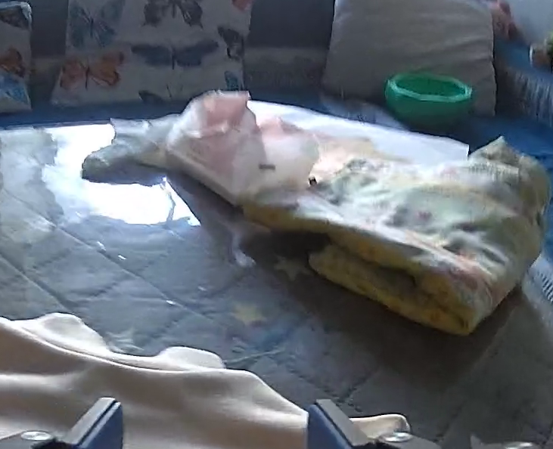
Q: Compute the depth of pixel 502,100 in camera coordinates. Write numbers in words.
A: One hundred eighty-two centimetres.
Q: Quick one: pixel 82,171 or pixel 207,439, which is farther out from the camera?
A: Pixel 82,171.
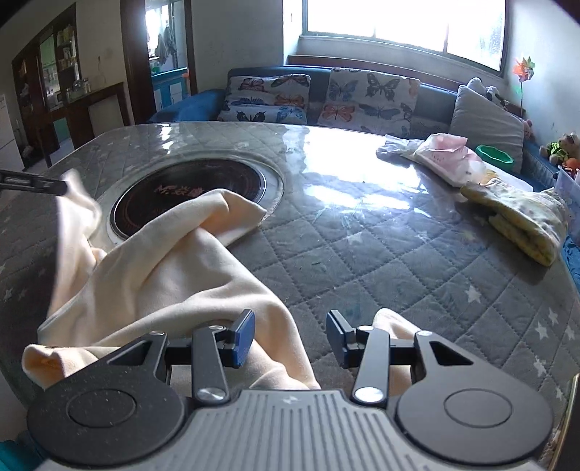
Q: Compute the depth of pixel 332,364 in camera coordinates. Write numbers in words.
A: Eighteen centimetres.
Q: Quick one: pixel 317,242 or pixel 402,184, which is farther out from the camera?
A: Pixel 402,184.
